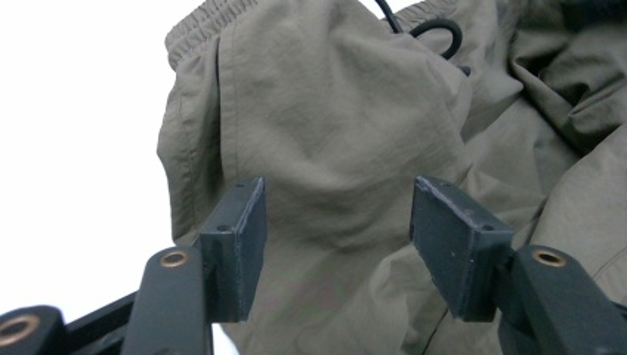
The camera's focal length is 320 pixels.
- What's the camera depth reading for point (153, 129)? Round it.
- Around 20 cm
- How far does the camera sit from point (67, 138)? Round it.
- Around 19 cm
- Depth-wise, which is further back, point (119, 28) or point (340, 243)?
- Point (119, 28)
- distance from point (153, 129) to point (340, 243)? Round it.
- Around 14 cm
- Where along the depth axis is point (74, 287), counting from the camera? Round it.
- Around 15 cm
